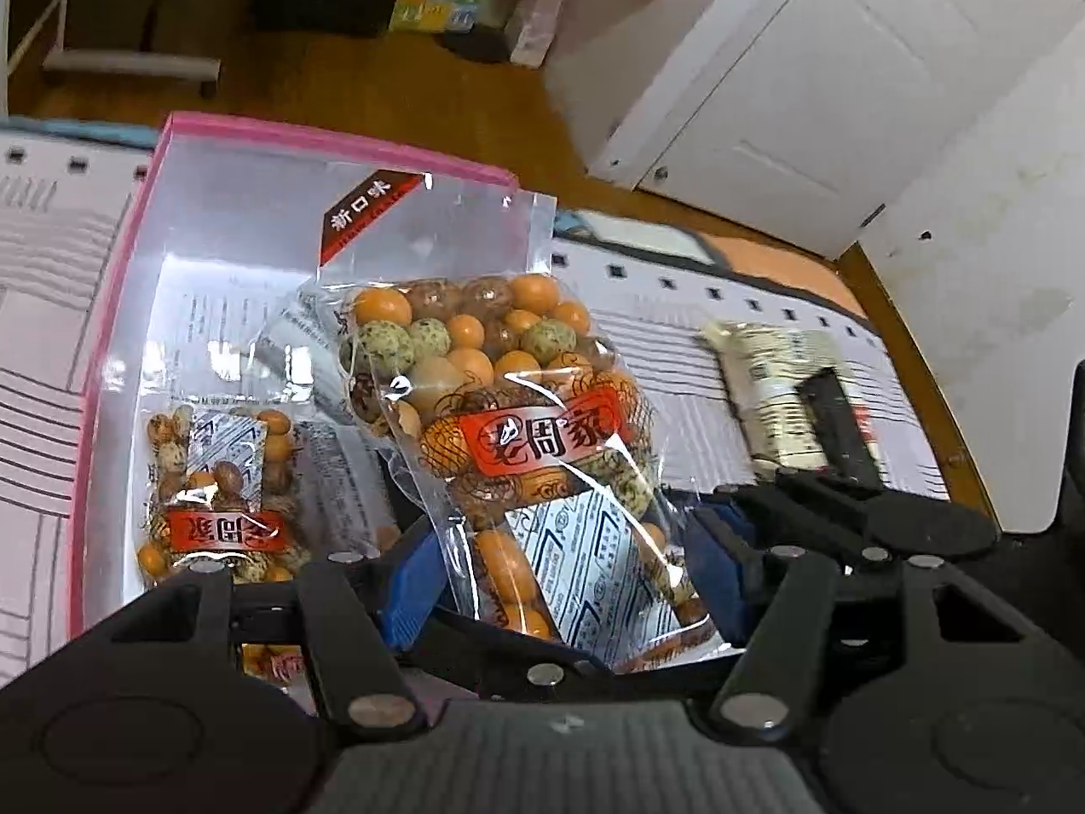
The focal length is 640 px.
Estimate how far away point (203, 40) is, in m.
1.066
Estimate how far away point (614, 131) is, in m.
1.387
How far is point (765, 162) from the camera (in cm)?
153.8
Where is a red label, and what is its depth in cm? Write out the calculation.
Location: (524, 438)
Edges: (537, 406), (549, 464)
Apparent size = sqrt((549 - 537)^2 + (464 - 406)^2) = 59 px
Actual size: about 1.7 cm
Distance = focal length * actual size / apparent size = 640 * 1.7 / 59 = 18.4 cm
